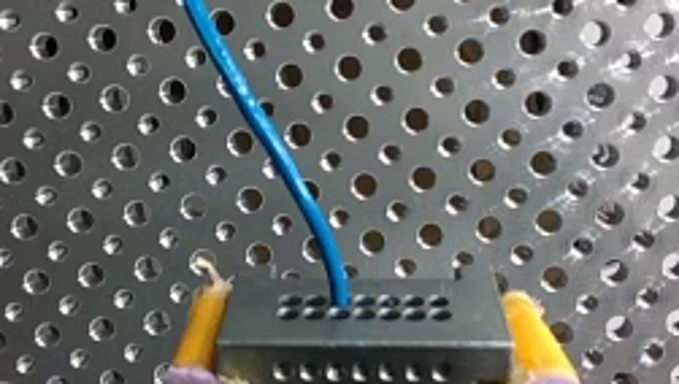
Operator: Tell me how far into the scene the surface at (426, 317) sits, measured from the camera.
(A) 214 mm
(B) 111 mm
Robot: (B)
Operator: Please compute the straight-line distance between the surface at (650, 114) and the black connector at (369, 333).
(A) 182 mm
(B) 90 mm
(C) 736 mm
(D) 366 mm
Robot: (A)
Operator: Is the black connector at (369, 333) in excess of 200 mm from the lens?
(A) Yes
(B) No
Robot: (B)
